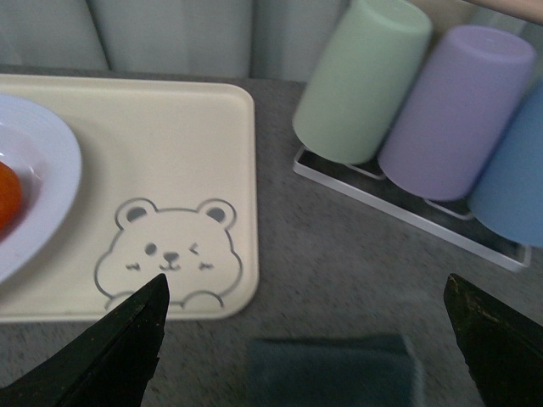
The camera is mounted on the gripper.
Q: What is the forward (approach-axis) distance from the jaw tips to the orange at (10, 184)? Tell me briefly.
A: About 6 inches.
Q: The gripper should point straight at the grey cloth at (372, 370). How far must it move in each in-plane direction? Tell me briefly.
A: 2 inches right and 6 inches down.
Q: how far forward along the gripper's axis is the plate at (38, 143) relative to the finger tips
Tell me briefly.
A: Still 9 inches.
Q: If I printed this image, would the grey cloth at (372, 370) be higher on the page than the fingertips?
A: No.
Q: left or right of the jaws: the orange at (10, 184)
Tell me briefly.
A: Left!
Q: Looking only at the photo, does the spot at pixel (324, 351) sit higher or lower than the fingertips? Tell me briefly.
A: In the photo, the spot at pixel (324, 351) appears lower than the fingertips.
